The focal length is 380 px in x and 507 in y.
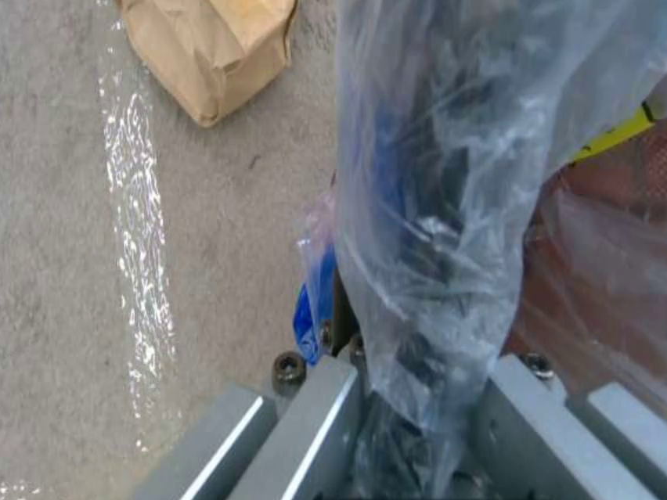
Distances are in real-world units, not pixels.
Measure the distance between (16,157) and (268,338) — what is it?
0.24 metres

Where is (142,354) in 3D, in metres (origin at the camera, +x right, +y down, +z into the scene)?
(-0.174, 0.072, 0.357)

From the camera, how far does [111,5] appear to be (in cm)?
34.5

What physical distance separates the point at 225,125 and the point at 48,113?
146 mm

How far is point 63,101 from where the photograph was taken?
0.34m

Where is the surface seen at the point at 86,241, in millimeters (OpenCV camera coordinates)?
(-218, -6, 346)

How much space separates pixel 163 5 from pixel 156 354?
225 mm

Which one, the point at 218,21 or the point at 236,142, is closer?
the point at 218,21

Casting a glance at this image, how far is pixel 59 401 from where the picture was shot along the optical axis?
1.132 feet

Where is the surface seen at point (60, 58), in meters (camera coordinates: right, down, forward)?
(-0.235, -0.124, 0.339)

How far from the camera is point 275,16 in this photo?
0.994ft

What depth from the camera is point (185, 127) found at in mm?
359

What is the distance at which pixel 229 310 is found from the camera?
14.59 inches

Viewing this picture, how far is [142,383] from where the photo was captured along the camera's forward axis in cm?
35.8

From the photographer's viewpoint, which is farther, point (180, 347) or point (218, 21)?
point (180, 347)

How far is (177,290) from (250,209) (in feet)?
0.29

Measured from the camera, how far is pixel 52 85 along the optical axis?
13.31 inches

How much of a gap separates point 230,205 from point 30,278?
0.17 metres

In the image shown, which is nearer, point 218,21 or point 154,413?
point 218,21

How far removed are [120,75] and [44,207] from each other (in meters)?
0.11

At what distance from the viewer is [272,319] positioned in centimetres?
37.9
